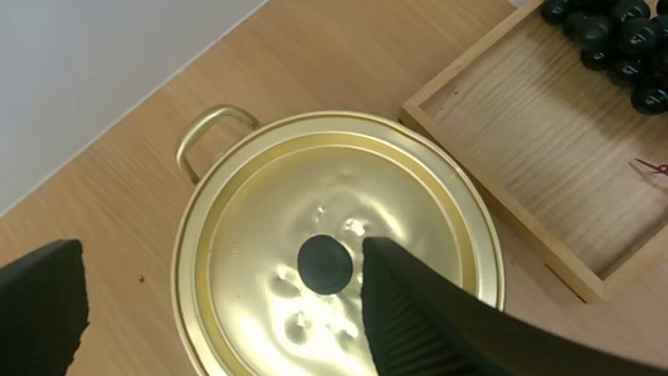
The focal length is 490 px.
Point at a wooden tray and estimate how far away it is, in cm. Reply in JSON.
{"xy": [546, 136], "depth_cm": 31.8}
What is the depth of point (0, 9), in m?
0.259
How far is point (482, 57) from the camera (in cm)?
33.6
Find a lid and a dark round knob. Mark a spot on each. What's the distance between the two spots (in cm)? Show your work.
Lid: at (278, 221), depth ≈ 27.0 cm
Dark round knob: at (325, 262), depth ≈ 23.0 cm
Gap across the image ≈ 2.5 cm
Depth gap = 27.0 - 23.0 = 4.0 cm
Straight-line distance = √(gap across the image² + depth gap²) = √(2.5² + 4.0²) = 4.7 cm
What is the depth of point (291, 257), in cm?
25.8
